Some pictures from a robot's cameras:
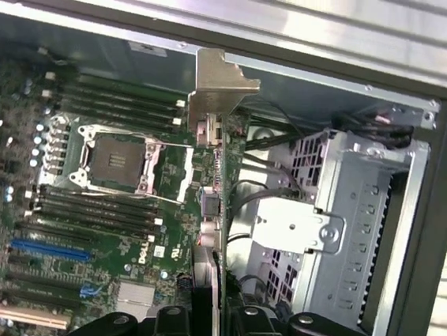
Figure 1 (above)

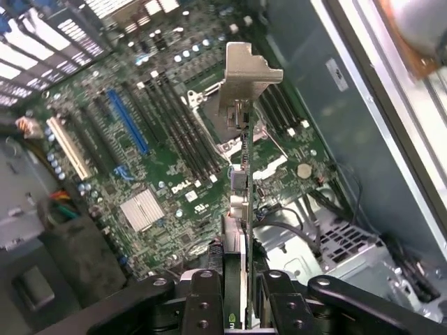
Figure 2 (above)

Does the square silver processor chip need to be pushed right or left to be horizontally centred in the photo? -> right
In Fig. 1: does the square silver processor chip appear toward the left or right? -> left
